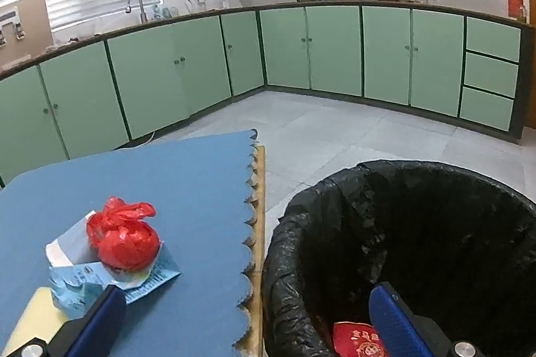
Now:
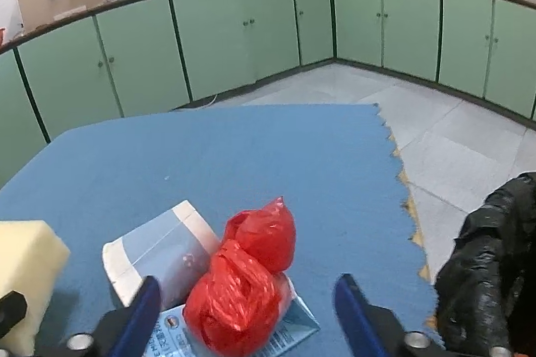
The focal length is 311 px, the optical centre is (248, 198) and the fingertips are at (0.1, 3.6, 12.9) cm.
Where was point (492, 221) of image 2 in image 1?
[301, 201]
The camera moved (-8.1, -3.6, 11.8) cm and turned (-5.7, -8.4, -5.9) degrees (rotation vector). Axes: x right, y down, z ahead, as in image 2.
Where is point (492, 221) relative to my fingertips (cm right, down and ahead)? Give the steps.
In image 1: (301, 201)
Lens distortion: too large to triangulate
Depth: about 17.3 cm
Right of the camera: about 17.7 cm
Down from the camera: about 1.7 cm
From the fingertips = (right, down, depth) - fingertips = (17.7, 1.7, 17.3) - (0.1, 3.6, 12.9) = (17.6, -1.9, 4.4) cm
Between the fingers? no
